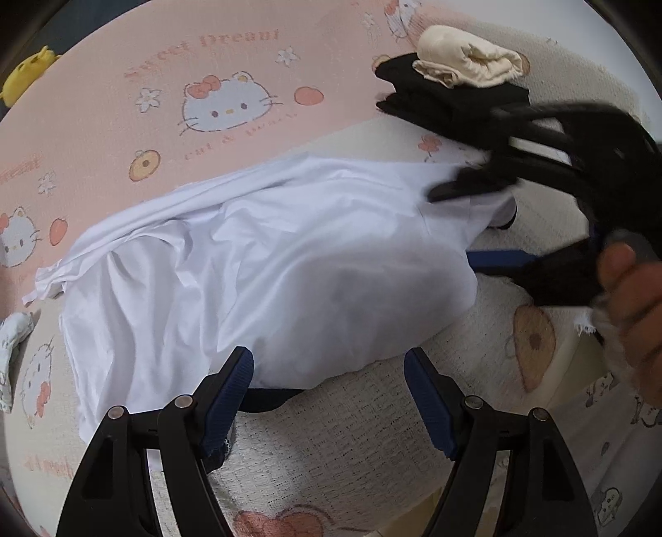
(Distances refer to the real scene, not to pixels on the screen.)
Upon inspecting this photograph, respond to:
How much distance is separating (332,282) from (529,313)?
0.14 meters

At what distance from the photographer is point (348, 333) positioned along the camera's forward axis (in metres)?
0.13

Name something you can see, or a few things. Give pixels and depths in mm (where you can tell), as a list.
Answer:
- folded black garment (447, 103): 248 mm
- patterned bedspread (352, 446): 112 mm
- white shirt (265, 264)

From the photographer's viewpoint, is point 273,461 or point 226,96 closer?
point 273,461

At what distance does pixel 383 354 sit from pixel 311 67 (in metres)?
0.59

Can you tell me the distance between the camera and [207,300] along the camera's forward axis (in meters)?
0.15

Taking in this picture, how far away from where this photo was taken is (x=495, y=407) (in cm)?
11.2

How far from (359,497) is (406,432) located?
0.142ft

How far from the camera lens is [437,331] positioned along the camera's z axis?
0.14m

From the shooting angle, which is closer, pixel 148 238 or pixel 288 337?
pixel 288 337

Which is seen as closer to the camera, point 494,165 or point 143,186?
point 494,165

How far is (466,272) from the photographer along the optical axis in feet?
0.45

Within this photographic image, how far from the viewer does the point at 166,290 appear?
0.514 ft

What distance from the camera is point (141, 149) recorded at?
1.057 ft

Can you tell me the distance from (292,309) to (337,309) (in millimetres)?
23

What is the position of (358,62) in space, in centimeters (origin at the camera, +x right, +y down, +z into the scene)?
(6.9, -51.7, 43.4)

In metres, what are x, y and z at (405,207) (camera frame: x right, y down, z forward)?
(0.050, -0.049, 0.158)

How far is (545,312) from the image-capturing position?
138mm
